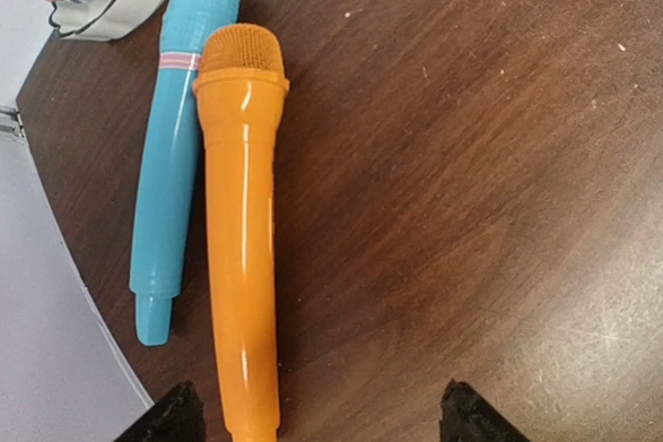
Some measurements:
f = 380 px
### If only the left half of the picture were kept, would the blue toy microphone at pixel <203, 3> be cropped out? Return JSON.
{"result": "no"}

### Treating the picture as a map oriented with south at the top, which is further south: the orange toy microphone at pixel <242, 86> or the blue toy microphone at pixel <203, 3>? Return JSON.
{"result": "the blue toy microphone"}

